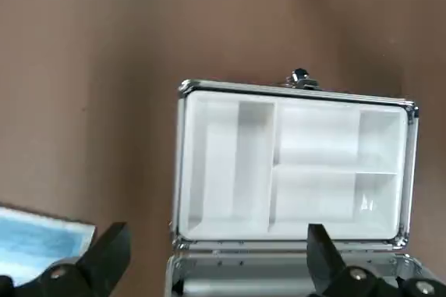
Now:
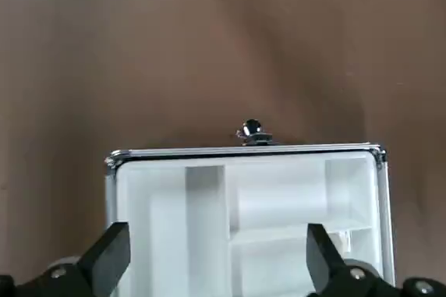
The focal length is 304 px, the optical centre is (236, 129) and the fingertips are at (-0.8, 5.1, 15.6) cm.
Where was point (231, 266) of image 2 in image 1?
[271, 191]
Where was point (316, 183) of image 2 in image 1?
[351, 130]
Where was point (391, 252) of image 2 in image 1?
[410, 197]
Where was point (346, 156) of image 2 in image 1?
[382, 109]
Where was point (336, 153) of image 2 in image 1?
[373, 105]
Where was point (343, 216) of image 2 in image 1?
[371, 161]
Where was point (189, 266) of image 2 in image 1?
[234, 186]
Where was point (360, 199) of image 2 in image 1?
[389, 148]
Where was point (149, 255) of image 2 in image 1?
[203, 172]
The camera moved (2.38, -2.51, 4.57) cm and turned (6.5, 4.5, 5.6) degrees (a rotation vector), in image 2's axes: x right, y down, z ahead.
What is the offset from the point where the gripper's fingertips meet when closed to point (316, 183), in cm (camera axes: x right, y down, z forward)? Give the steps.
In image 1: (351, 130)
Lens distortion: small
Without the rotation = (351, 130) rotated by (-6.5, -4.5, -5.6) degrees = (326, 154)
Shift in y = 154 - 183 = -29 px
Pixels from centre = 154 - 129 = 25 px
Depth = (focal length × move down - pixels from centre × move ahead) / shift = (304 × (-2.51) - 25 × 4.57) / (-29) = (-763.04 - 114.25) / (-29) = -877.29 / (-29) = 30.3 cm
Right of the camera ≈ 8.1 cm
Down from the camera ≈ 5.4 cm
From the fingertips = (right, down, depth) - fingertips = (8.1, 5.4, 30.3) - (-0.8, 5.1, 15.6) = (8.9, 0.3, 14.7) cm
Would the fingertips close on that exact spot? no
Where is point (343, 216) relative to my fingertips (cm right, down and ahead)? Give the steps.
In image 1: (371, 161)
Lens distortion: small
Without the rotation = (371, 161) rotated by (-6.5, -4.5, -5.6) degrees = (349, 183)
Shift in y = 183 - 216 = -33 px
Pixels from centre = 183 - 129 = 54 px
Depth = (focal length × move down - pixels from centre × move ahead) / shift = (304 × (-2.51) - 54 × 4.57) / (-33) = (-763.04 - 246.78) / (-33) = -1009.82 / (-33) = 30.6 cm
Right of the camera = (x - centre x) × depth / focal length = (343 - 236) × 30.6 / 304 = 10.8 cm
Down from the camera = (y - centre y) × depth / focal length = (216 - 129) × 30.6 / 304 = 8.8 cm
From the fingertips = (right, down, depth) - fingertips = (10.8, 8.8, 30.6) - (-0.8, 5.1, 15.6) = (11.6, 3.7, 15.0) cm
Would the fingertips close on that exact spot? no
